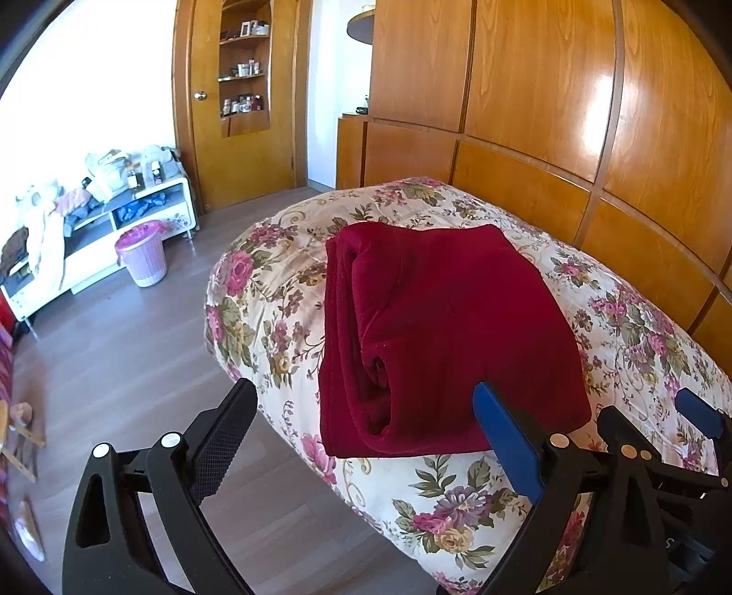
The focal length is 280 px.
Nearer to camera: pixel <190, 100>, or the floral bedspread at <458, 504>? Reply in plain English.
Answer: That would be the floral bedspread at <458, 504>.
